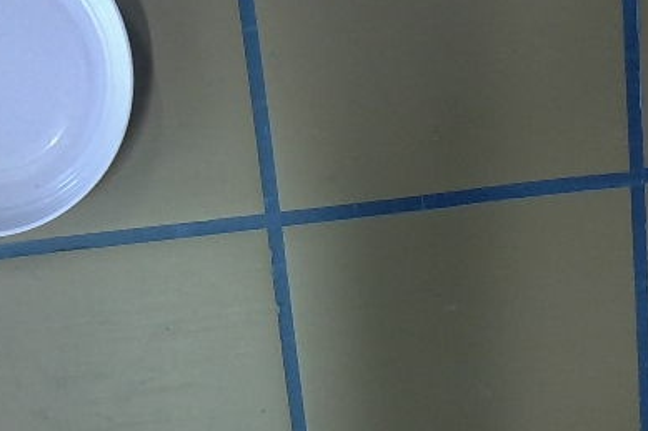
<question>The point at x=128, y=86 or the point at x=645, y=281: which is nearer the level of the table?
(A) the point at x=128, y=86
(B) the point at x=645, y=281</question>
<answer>(B)</answer>
